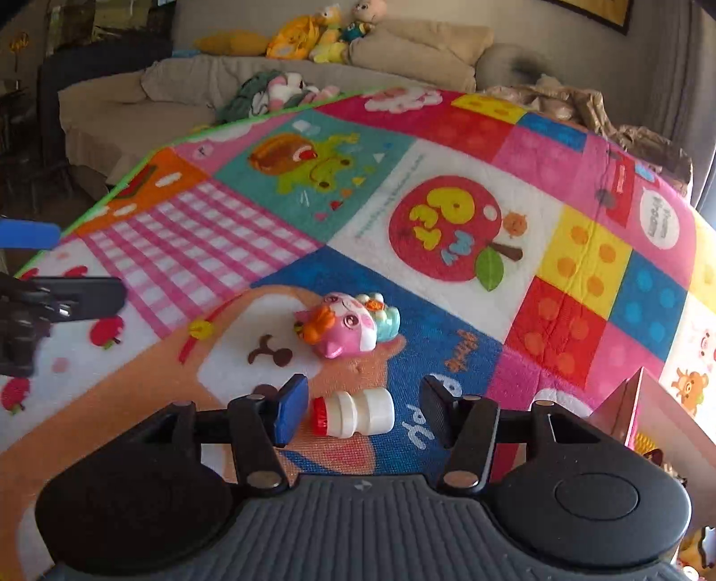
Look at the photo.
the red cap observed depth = 16.7 cm
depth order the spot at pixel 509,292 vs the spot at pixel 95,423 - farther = The spot at pixel 509,292
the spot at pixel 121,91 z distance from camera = 130.9 cm
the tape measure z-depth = No tape measure in this image
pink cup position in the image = No pink cup visible
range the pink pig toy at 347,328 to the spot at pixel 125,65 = 242.6 cm
